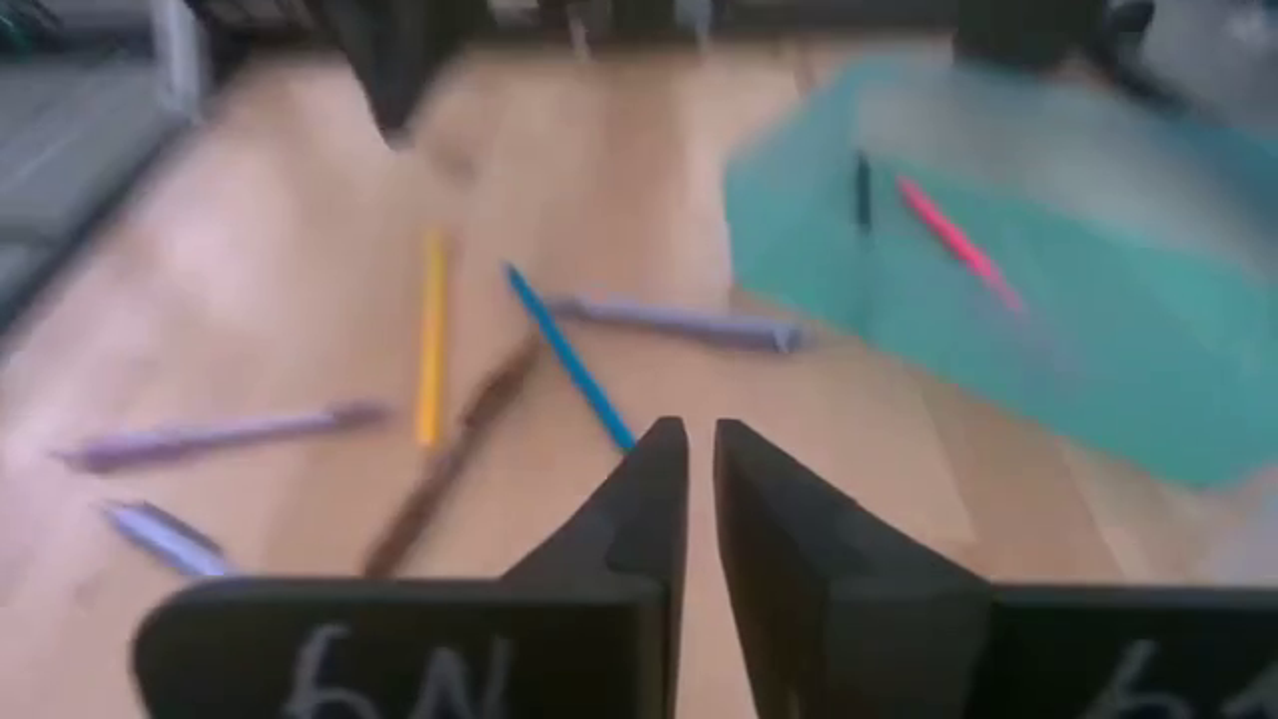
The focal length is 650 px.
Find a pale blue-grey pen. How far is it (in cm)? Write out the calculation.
Position in the image: (755, 332)
Opposite edges: (549, 307), (805, 339)
Span in the image = √((805 − 549)² + (339 − 307)²) = 258 px
True span ≈ 13.4 cm
Depth = focal length × true span / span in the image = 650 × 13.4 / 258 = 33.8 cm
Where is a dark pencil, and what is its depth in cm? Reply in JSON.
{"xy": [504, 382], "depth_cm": 31.6}
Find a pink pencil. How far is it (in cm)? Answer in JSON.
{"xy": [921, 202], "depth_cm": 40.1}
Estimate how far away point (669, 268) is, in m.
0.372
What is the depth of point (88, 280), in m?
0.381
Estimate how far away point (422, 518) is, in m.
0.264
